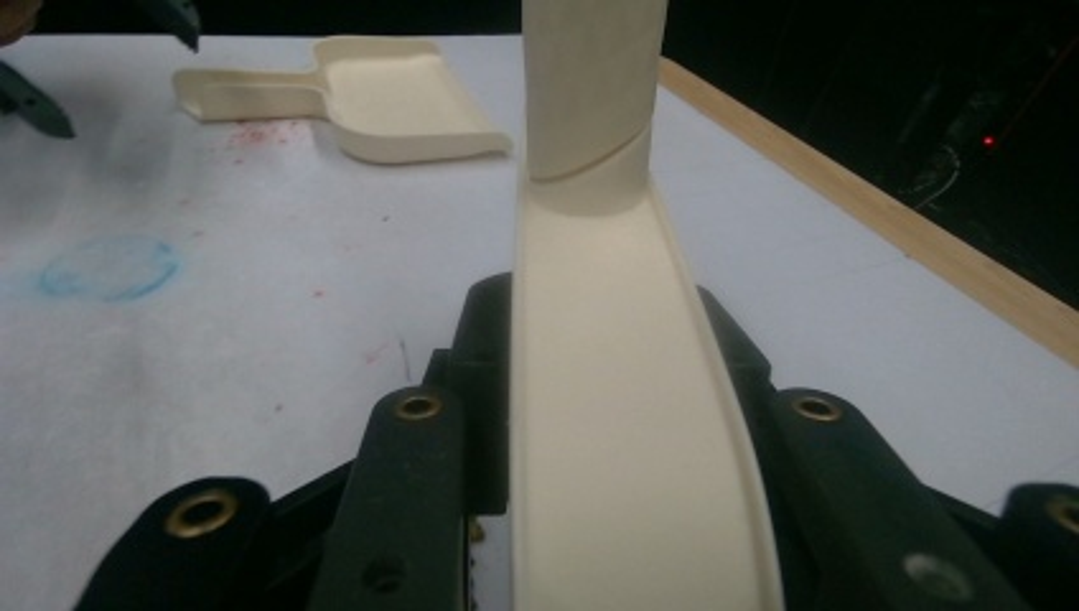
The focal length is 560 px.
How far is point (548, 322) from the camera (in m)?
0.085
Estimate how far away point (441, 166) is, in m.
0.327
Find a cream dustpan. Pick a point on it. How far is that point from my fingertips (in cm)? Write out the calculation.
Where the fingertips would meet: at (582, 337), depth ≈ 11.2 cm
Cream dustpan: at (380, 87), depth ≈ 39.6 cm
Forward = object depth − fingertip depth = 39.6 − 11.2 = 28.4 cm
Right of the fingertips ≈ -12.2 cm
Down from the fingertips ≈ -16.2 cm
Total distance = √(forward² + right² + down²) = √(28.4² + (-12.2)² + (-16.2)²) = 34.9 cm
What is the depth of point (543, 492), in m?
0.067
